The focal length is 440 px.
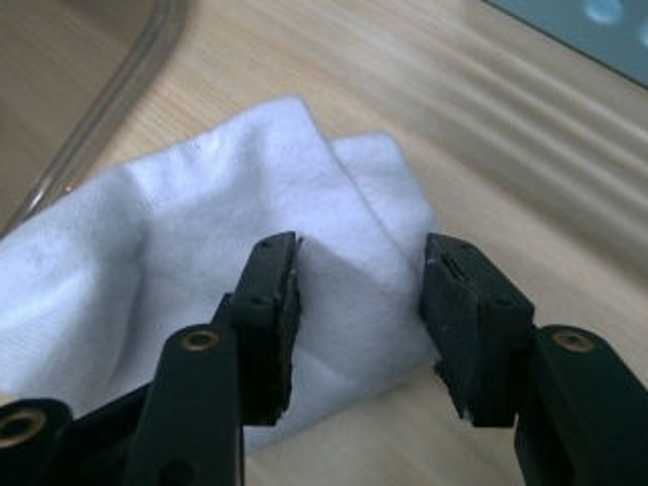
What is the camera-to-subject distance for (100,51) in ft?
0.58

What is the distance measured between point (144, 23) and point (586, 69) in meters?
0.16

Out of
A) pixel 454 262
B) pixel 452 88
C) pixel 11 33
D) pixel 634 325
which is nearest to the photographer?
pixel 454 262

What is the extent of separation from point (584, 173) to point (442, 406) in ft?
0.25

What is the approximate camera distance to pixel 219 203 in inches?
5.23

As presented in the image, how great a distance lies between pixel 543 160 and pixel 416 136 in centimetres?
3.8

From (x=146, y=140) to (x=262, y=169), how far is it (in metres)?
0.06

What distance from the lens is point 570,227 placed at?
12.3 cm

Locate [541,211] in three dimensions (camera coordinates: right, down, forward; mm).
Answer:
(62, -9, 125)

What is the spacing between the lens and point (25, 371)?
99mm

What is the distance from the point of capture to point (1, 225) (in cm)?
17.4

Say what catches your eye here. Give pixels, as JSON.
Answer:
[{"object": "crumpled white sock", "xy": [146, 264]}]

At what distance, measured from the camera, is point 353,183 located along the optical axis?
0.12m

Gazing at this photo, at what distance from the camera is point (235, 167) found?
134mm

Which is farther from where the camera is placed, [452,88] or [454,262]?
[452,88]

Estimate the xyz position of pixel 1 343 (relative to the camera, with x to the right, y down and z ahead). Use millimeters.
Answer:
(-73, 23, 99)

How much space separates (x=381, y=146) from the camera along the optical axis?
129mm
